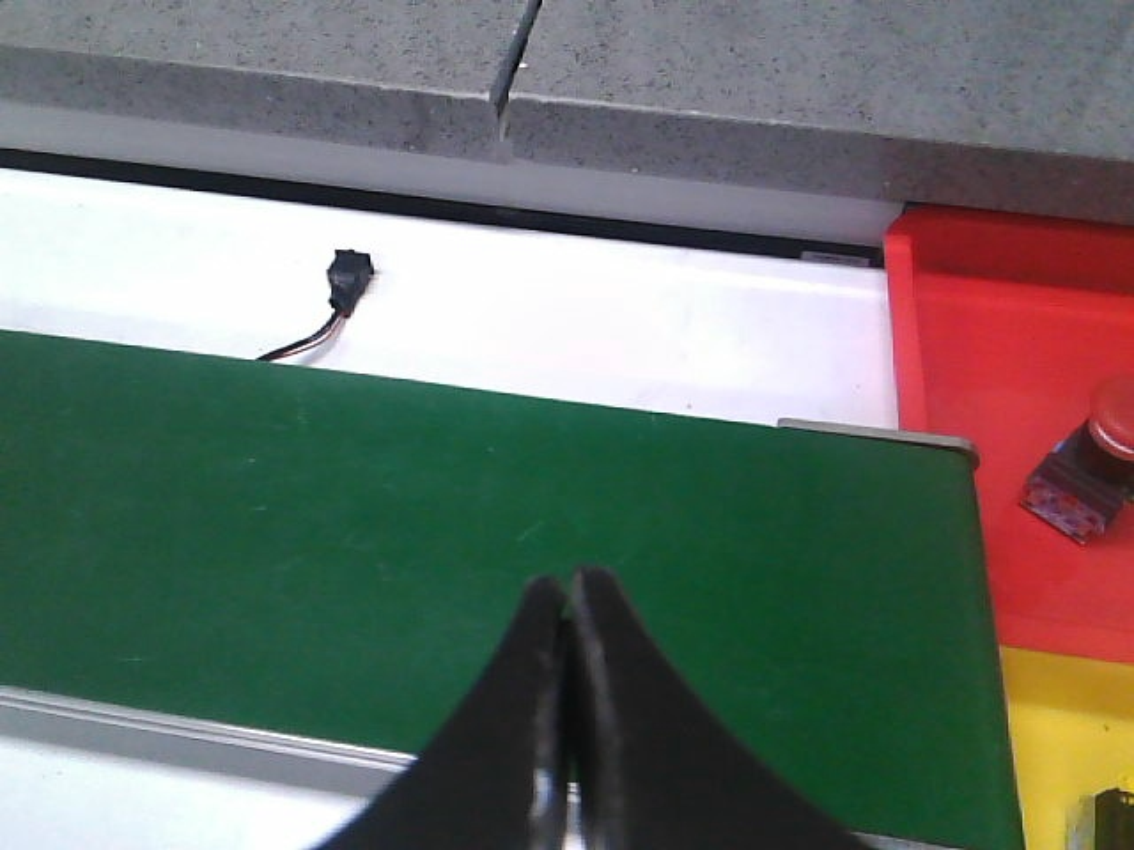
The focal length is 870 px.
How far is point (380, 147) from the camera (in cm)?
49.0
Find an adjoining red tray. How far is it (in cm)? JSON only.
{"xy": [1010, 305], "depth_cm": 48.8}
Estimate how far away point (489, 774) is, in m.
0.069
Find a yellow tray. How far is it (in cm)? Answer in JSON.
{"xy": [1069, 703], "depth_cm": 35.1}
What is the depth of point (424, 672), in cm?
29.8
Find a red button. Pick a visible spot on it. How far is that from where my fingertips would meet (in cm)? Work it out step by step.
Where the fingertips would meet: pixel (584, 644), depth ~ 11.7 cm
Red button: pixel (1111, 399), depth ~ 35.6 cm
Ahead = object depth - fingertip depth = 35.6 - 11.7 = 23.9 cm
Right of the fingertips ~ 21.9 cm
Down from the fingertips ~ -3.4 cm
Straight-line distance = sqrt(ahead**2 + right**2 + down**2) = sqrt(23.9**2 + 21.9**2 + (-3.4)**2) = 32.6 cm
